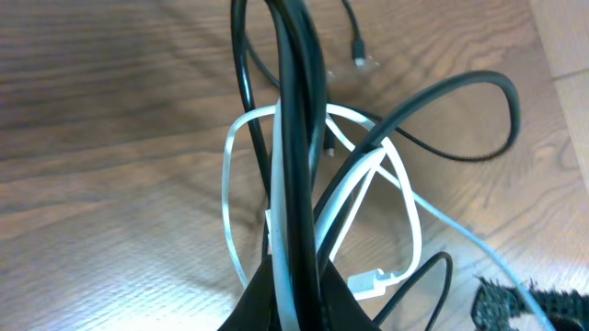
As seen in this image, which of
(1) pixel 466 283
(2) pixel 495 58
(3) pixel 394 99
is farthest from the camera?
(2) pixel 495 58

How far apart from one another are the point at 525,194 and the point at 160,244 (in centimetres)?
51.8

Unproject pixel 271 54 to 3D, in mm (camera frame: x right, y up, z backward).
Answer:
(-22, 96, -258)

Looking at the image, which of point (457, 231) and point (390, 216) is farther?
point (457, 231)

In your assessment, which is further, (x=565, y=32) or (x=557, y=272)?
(x=565, y=32)

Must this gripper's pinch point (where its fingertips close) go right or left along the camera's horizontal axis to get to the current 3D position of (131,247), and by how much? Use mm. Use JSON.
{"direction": "left", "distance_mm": 106}

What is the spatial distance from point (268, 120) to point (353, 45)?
0.131 m

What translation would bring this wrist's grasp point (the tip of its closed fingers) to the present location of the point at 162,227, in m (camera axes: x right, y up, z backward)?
(-0.090, -0.009, -0.107)

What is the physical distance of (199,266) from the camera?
0.693 ft

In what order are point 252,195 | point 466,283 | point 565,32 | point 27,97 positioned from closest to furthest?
point 27,97
point 252,195
point 466,283
point 565,32

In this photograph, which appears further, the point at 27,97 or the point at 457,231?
the point at 457,231

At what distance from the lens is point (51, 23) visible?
183 millimetres

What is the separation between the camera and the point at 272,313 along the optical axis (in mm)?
66

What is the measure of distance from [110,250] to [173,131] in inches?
3.43

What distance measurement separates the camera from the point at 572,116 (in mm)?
571

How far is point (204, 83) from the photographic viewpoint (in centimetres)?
22.7

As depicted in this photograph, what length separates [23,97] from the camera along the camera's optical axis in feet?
0.567

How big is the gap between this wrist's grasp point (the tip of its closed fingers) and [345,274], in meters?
0.195

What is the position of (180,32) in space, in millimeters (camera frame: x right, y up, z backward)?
(-87, 99, -222)

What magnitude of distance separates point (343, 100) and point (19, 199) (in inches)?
9.95

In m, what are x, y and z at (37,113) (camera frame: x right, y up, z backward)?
(-0.154, 0.031, -0.175)

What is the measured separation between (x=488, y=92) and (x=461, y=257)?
24.5 centimetres

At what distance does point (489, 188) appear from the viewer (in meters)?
0.410

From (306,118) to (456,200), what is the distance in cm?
35.8

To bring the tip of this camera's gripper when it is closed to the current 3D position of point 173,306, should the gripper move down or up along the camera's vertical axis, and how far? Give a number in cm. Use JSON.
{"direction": "down", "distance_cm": 6.2}

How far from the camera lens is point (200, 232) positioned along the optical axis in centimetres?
21.4

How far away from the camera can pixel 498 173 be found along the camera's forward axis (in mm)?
426
